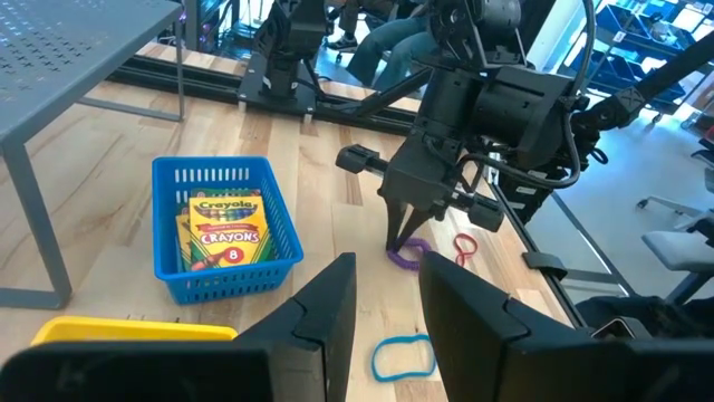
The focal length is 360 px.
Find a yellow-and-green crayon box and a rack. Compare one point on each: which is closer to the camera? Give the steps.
Yellow-and-green crayon box: at (231, 241), depth ~ 32.9 cm
Rack: at (626, 42), depth ~ 357.2 cm
Depths: 32.9 < 357.2
Closer to the camera: yellow-and-green crayon box
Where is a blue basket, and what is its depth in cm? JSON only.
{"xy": [234, 172], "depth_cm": 39.2}
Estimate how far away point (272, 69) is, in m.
0.571
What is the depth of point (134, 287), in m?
0.309
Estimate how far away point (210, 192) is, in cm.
37.7
